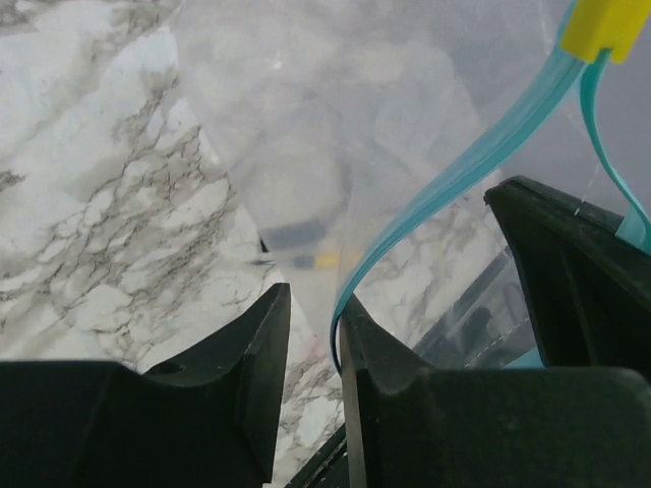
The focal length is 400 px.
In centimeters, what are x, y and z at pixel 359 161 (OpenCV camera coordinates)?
(3.8, -10.6, 48.3)

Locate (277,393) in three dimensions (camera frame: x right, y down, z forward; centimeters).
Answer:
(-1.6, 4.5, 12.4)

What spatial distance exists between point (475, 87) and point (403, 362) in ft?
2.032

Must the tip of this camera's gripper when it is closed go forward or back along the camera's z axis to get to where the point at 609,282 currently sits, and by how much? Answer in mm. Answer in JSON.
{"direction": "back", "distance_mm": 21}

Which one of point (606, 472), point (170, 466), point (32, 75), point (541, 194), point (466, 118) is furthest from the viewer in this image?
point (466, 118)

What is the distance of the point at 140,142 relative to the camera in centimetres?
35.5

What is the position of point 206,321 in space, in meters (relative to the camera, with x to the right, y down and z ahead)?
(-0.115, 0.069, 0.379)

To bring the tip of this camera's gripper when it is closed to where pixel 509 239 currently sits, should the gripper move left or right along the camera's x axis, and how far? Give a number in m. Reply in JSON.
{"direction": "right", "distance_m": 0.080}

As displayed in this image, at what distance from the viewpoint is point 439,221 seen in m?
0.558

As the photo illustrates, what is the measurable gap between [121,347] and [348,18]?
1.463ft

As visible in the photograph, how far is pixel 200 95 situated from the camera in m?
0.386

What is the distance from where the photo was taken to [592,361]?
0.143 m

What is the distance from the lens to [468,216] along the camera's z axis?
59.0 cm

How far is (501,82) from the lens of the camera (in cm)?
58.8

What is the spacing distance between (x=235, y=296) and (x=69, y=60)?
0.248 m

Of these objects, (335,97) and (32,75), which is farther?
(335,97)

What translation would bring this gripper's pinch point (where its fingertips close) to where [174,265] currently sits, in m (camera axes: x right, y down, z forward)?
(-0.135, -0.003, 0.216)

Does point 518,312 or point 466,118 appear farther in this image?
point 518,312

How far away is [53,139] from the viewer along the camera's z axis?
32.0cm

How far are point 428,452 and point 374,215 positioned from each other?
1.502ft

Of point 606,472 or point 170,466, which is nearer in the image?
point 606,472

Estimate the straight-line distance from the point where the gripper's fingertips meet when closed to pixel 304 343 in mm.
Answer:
298

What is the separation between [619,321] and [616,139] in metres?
0.522

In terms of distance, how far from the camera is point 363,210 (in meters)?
0.480

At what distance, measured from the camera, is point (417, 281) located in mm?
529

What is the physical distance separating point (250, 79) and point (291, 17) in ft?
0.317

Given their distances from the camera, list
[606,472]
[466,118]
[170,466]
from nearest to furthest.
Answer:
[606,472]
[170,466]
[466,118]
